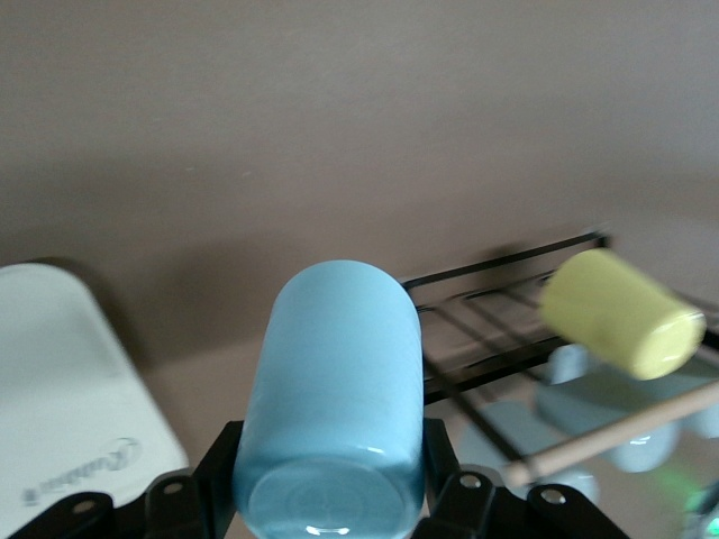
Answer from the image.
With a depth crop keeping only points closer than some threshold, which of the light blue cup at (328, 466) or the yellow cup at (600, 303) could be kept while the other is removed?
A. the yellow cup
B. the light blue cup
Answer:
B
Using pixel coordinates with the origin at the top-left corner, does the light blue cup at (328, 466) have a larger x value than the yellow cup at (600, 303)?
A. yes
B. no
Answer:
B
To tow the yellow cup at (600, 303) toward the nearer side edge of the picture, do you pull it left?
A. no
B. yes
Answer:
A
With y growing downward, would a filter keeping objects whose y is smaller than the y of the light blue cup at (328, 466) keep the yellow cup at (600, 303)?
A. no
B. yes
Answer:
B
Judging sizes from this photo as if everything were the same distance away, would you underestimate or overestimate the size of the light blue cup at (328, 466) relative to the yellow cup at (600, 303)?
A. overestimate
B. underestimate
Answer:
A
